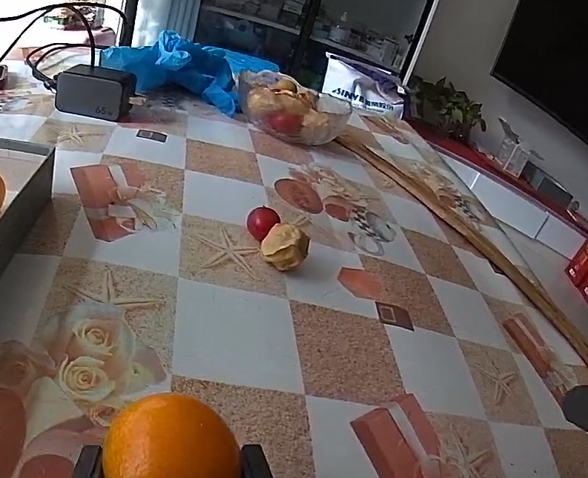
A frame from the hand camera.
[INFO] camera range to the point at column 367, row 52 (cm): 187.8
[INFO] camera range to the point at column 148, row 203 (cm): 28.3
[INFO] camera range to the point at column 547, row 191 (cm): 231.4
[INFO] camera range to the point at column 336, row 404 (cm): 20.4
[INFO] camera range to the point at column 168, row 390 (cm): 17.4
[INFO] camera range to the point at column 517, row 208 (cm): 220.9
